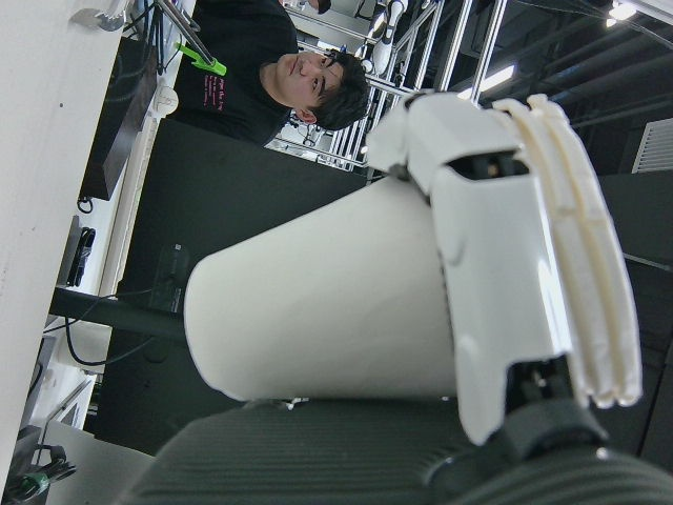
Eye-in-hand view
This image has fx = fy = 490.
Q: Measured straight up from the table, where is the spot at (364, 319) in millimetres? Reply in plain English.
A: The spot at (364, 319) is 217 millimeters above the table.
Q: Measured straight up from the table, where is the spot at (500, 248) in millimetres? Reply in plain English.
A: Measured up from the table, the spot at (500, 248) is at 224 millimeters.
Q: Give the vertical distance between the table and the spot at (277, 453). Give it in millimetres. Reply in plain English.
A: The spot at (277, 453) is 198 millimeters above the table.
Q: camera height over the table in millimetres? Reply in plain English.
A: The camera is 174 millimeters above the table.
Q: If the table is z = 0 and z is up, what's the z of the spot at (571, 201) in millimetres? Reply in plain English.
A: Measured up from the table, the spot at (571, 201) is at 259 millimeters.
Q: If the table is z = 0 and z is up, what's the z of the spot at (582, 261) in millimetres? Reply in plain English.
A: Measured up from the table, the spot at (582, 261) is at 265 millimeters.
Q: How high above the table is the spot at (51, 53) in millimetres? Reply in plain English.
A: Measured up from the table, the spot at (51, 53) is at 0 millimeters.
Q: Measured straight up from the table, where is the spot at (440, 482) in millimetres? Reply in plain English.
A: The spot at (440, 482) is 234 millimeters above the table.
